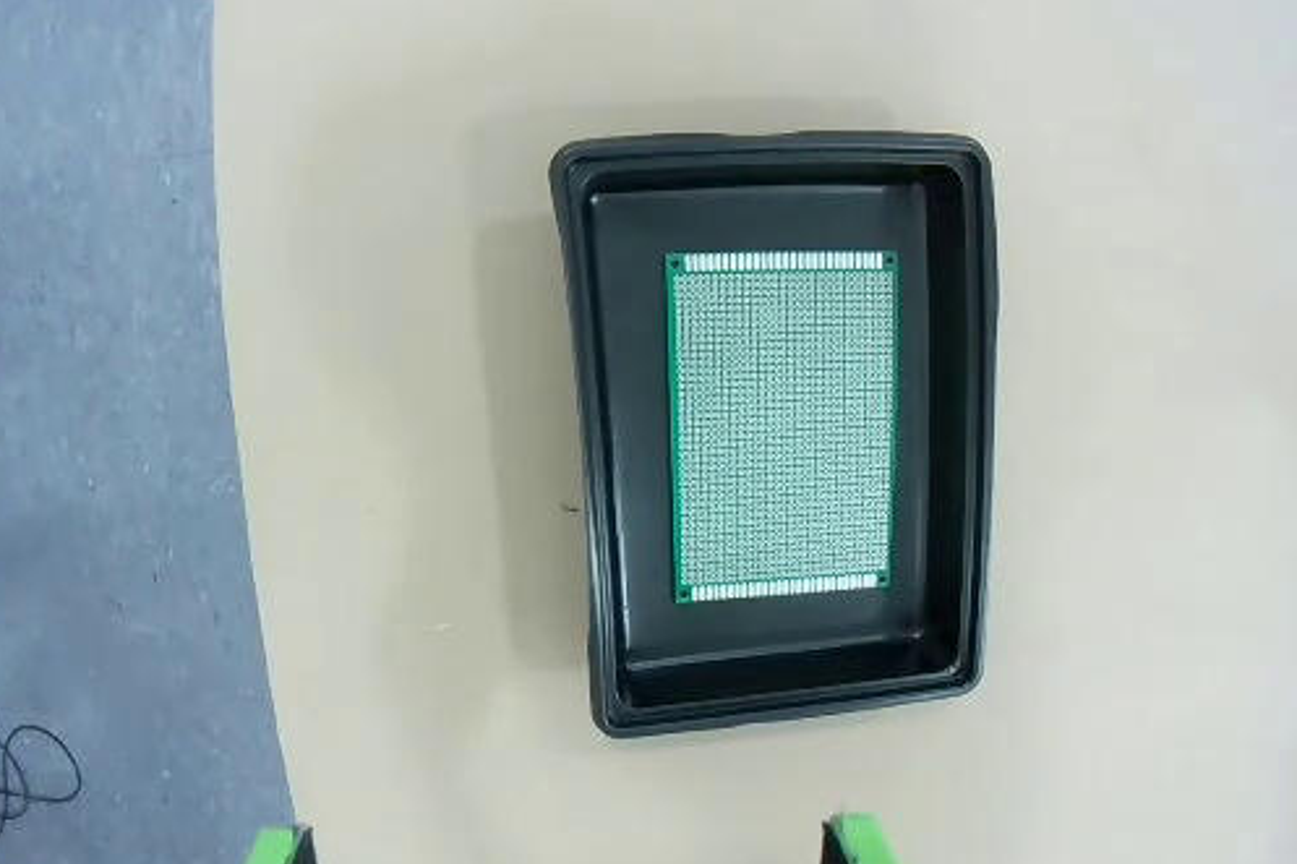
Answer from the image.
the flat board longest visible dimension (inches): 5
the flat board observed depth (inches): 12
